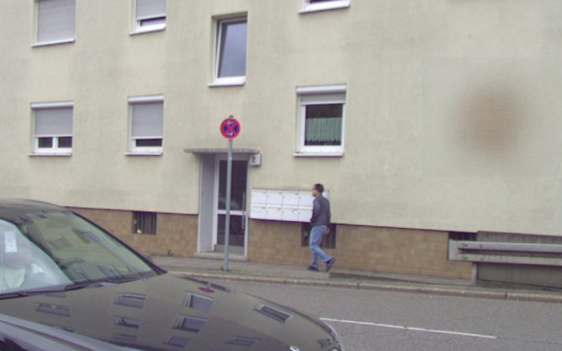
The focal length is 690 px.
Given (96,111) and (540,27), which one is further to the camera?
(96,111)

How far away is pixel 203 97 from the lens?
1556 centimetres

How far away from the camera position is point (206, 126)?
50.8 ft

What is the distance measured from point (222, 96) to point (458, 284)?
22.0ft

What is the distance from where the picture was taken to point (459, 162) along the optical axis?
42.9 feet

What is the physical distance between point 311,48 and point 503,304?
267 inches

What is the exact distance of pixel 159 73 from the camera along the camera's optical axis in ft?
52.9

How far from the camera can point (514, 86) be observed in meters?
12.8

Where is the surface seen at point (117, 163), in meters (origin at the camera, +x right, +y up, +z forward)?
(-4.07, 0.31, 16.62)

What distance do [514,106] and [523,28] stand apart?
129 centimetres

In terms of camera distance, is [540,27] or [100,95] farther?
[100,95]

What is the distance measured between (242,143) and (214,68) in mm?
1938

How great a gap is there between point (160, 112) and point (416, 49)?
6.12m

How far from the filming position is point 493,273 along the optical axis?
11.0 meters

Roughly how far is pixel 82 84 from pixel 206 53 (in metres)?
3.84

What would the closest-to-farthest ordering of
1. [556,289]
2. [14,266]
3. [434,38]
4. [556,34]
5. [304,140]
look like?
[14,266] < [556,289] < [556,34] < [434,38] < [304,140]

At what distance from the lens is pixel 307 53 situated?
47.3 feet

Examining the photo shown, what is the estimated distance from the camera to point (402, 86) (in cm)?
1358

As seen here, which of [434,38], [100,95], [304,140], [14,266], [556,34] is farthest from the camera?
[100,95]

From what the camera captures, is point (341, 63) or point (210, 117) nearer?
point (341, 63)

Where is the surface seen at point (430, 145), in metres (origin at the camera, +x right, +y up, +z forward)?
(2.70, 0.54, 13.29)

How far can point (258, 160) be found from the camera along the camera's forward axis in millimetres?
14789

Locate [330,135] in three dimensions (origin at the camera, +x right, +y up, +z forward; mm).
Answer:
(965, 797, 14499)
